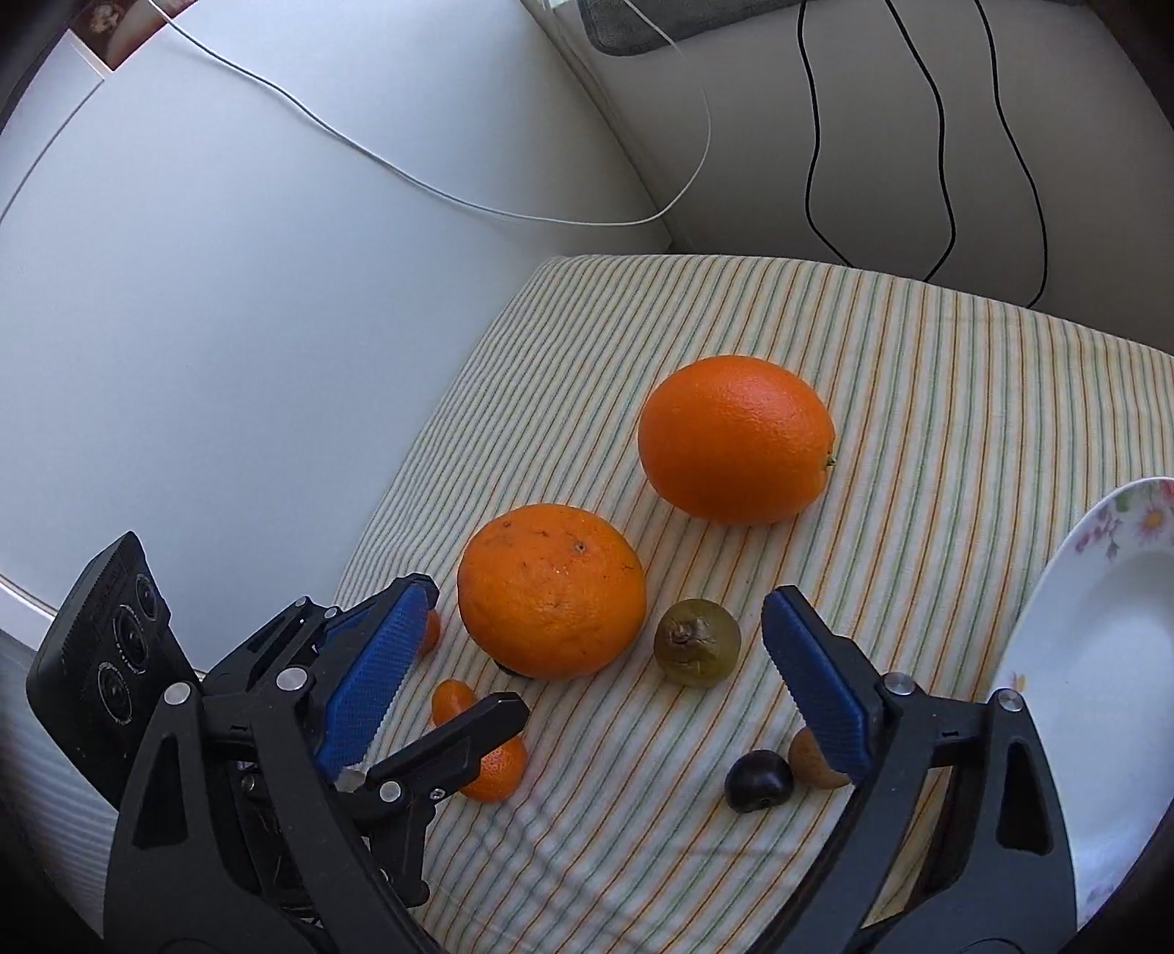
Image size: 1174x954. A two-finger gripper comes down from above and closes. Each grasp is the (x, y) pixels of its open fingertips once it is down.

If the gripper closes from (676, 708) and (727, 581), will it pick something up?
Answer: Yes

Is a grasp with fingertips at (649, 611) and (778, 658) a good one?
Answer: No

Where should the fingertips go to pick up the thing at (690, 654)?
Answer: [[679, 712], [728, 580]]

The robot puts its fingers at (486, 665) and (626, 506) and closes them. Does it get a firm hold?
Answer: Yes

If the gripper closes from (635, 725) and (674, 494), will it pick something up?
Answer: No

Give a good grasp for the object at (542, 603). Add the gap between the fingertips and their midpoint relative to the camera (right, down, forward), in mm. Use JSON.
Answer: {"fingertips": [[517, 699], [600, 492]], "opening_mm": 90, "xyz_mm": [-12, 51, 169]}

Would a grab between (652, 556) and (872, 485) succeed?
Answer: No

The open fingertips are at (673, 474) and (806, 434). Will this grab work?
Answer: No

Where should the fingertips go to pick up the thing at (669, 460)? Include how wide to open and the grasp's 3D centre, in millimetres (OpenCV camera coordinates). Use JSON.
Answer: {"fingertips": [[639, 492], [839, 414]], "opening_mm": 85, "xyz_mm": [57, -4, 166]}

